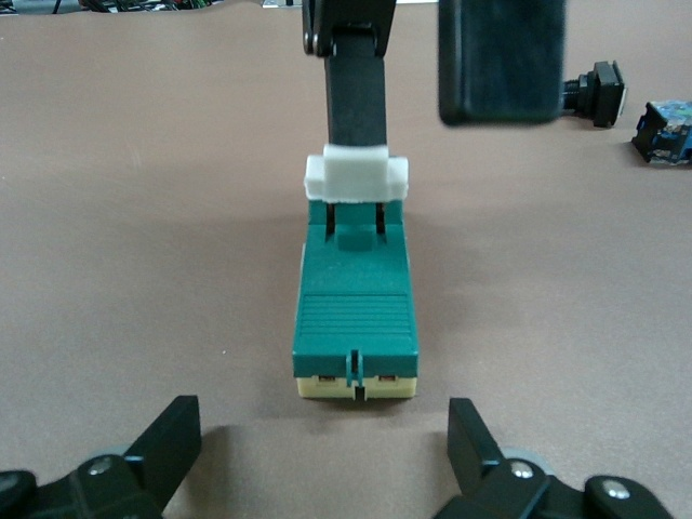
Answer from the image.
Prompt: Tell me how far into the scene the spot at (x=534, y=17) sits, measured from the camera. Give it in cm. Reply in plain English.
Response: The photo places the spot at (x=534, y=17) at a depth of 9.7cm.

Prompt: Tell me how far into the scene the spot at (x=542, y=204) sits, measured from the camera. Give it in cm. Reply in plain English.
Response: The photo places the spot at (x=542, y=204) at a depth of 24.9cm.

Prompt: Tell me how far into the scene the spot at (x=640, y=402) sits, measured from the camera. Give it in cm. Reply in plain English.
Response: The photo places the spot at (x=640, y=402) at a depth of 15.6cm.

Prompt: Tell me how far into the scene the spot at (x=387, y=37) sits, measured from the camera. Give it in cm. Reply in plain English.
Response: The photo places the spot at (x=387, y=37) at a depth of 15.8cm.

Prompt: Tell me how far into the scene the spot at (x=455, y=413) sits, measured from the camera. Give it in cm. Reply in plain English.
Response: The photo places the spot at (x=455, y=413) at a depth of 13.9cm.

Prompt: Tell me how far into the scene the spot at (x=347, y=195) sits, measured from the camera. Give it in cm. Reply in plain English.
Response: The photo places the spot at (x=347, y=195) at a depth of 16.9cm.

